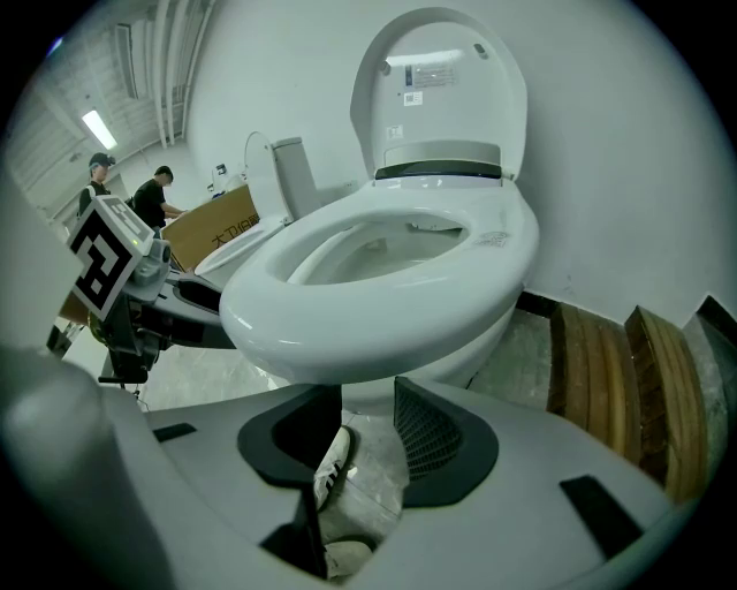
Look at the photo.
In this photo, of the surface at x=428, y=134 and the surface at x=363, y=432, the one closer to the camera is the surface at x=428, y=134.
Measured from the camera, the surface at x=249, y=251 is 53.8 cm away.
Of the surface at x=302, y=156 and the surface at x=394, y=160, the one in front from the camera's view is the surface at x=394, y=160.
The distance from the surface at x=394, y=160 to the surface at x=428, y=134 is 12.1 cm.
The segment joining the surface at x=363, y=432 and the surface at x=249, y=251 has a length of 68.3 cm.
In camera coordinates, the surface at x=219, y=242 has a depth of 80.3 cm.
